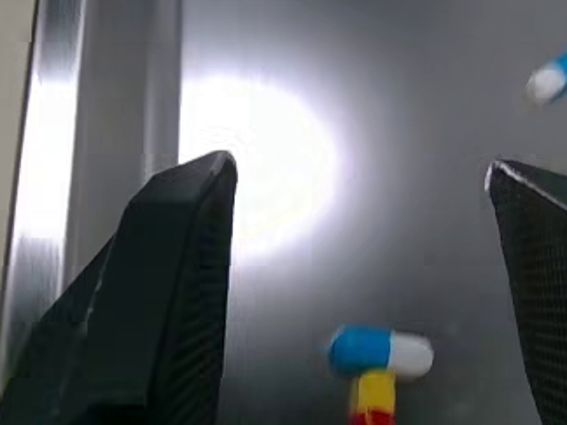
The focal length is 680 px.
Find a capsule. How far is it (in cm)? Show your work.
Position in the image: (359, 348)
Endpoints: (329, 349), (432, 355)
Apparent size = √((432 − 329)² + (355 − 349)²) = 103 px
Physical size ≈ 2.3 cm
Distance = focal length × physical size ÷ apparent size = 680 × 2.3 ÷ 103 = 15.2 cm
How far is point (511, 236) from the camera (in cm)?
9.7
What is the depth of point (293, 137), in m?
0.167
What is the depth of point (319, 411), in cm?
14.1
